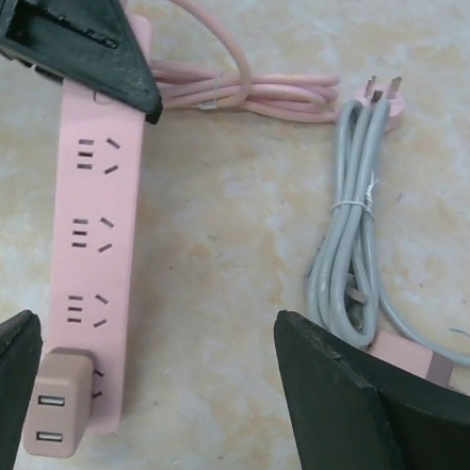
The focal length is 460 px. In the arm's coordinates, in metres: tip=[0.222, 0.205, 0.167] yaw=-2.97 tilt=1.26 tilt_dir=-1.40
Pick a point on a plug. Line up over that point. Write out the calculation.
Plug: pixel (374, 91)
Spot straight below the gripper: (166, 383)
Gap right in the picture ≈ 0.148 m
Gap up in the picture ≈ 0.197 m
Picture right, in the arm's axes = (cos(yaw), sin(yaw)) = (cos(-2.97), sin(-2.97)) = (-0.985, -0.171)
Picture up, in the arm's axes = (-sin(yaw), cos(yaw)) = (0.171, -0.985)
Move = gap right * picture right + gap up * picture up = 0.148 * (-0.985, -0.171) + 0.197 * (0.171, -0.985) = (-0.112, -0.219) m
New position = tip + move = (0.222, 0.205) + (-0.112, -0.219) = (0.110, -0.014) m
Length of the move = sqrt((-0.112)^2 + (-0.219)^2) = 0.246 m
Lined up before moving (within 0.02 m)? 0.246 >= 0.02, so no
